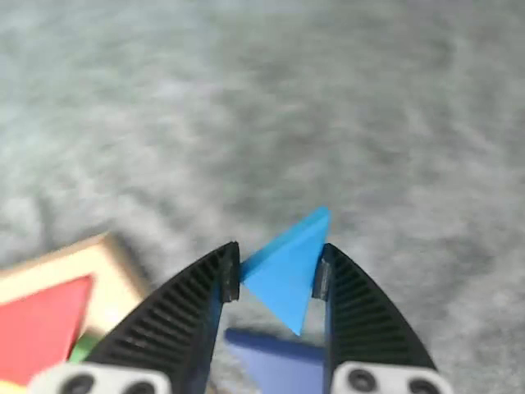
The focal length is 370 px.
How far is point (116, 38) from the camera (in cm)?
11.2
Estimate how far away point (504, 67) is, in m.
0.110
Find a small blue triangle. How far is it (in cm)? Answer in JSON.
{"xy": [277, 274], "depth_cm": 11.4}
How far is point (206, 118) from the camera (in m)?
0.120
